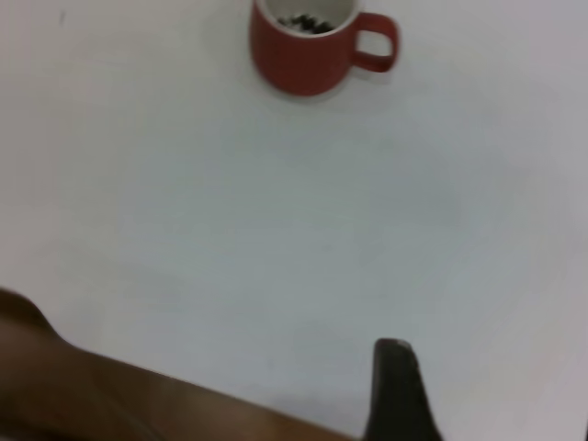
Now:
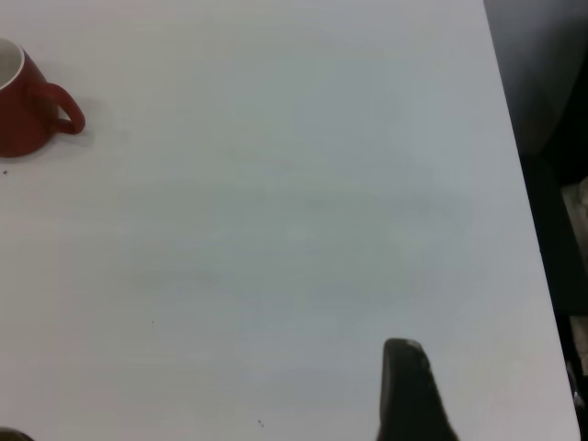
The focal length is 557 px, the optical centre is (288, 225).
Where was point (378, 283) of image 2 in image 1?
[429, 256]
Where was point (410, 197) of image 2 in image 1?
[492, 169]
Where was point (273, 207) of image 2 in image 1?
[340, 139]
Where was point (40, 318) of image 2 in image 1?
[72, 194]
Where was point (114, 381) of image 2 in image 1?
[134, 282]
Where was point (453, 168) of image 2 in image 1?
[550, 149]
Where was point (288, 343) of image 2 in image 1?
[318, 292]
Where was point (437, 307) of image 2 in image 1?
[483, 298]
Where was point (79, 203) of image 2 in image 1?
[134, 77]
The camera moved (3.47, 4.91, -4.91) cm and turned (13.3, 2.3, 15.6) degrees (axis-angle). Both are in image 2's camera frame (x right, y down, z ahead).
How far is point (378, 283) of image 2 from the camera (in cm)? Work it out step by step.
Same point in image 1: (429, 256)
Lens distortion: small
Without the rotation = (429, 256) rotated by (-13.3, -2.3, -15.6) degrees = (431, 349)
Parallax in y = 349 − 283 = 66 px
Pixels from centre = 349 − 225 = 124 px
Depth = (focal length × move down − pixels from centre × move ahead) ÷ parallax = (557 × 4.91 − 124 × (-4.91)) ÷ 66 = (2734.87 − (-608.84)) ÷ 66 = 3343.71 ÷ 66 = 50.7 cm
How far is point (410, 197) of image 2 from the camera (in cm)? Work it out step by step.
Same point in image 1: (492, 169)
Lens distortion: small
Without the rotation = (492, 169) rotated by (-13.3, -2.3, -15.6) degrees = (461, 248)
Parallax in x = 461 − 410 = 51 px
Pixels from centre = 461 − 288 = 173 px
Depth = (focal length × move right − pixels from centre × move ahead) ÷ parallax = (557 × 3.47 − 173 × (-4.91)) ÷ 51 = (1932.79 − (-849.43)) ÷ 51 = 2782.22 ÷ 51 = 54.6 cm
